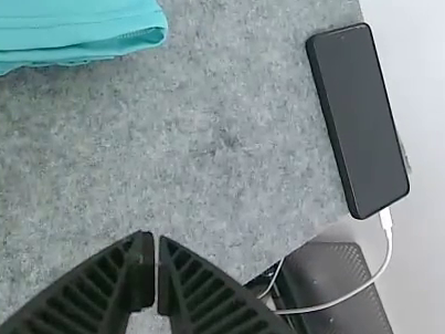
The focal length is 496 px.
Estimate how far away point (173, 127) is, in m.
0.345
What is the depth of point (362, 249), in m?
1.001
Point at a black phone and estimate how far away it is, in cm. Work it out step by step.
Pixel: (359, 120)
Edge pixels: (335, 28), (381, 208)
Size in pixels = √((381 − 335)² + (208 − 28)²) = 186 px
Actual size ≈ 16.6 cm
Depth = focal length × actual size / size in pixels = 496 × 16.6 / 186 = 44.3 cm
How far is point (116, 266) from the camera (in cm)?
12.0
